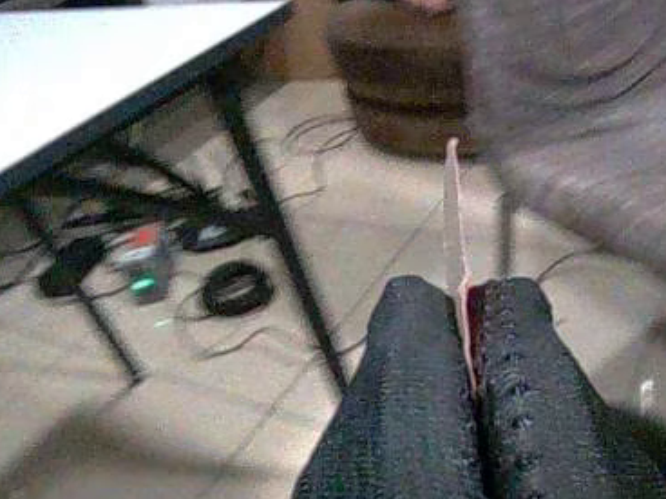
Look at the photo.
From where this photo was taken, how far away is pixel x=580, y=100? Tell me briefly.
Measured from the camera, pixel x=580, y=100 is 965 mm away.
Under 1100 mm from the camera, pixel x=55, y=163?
yes
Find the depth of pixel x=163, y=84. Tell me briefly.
The z-distance from the camera to pixel x=163, y=84 is 640 mm.
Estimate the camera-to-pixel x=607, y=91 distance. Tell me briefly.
The range from the camera to pixel x=607, y=91 is 974 mm.
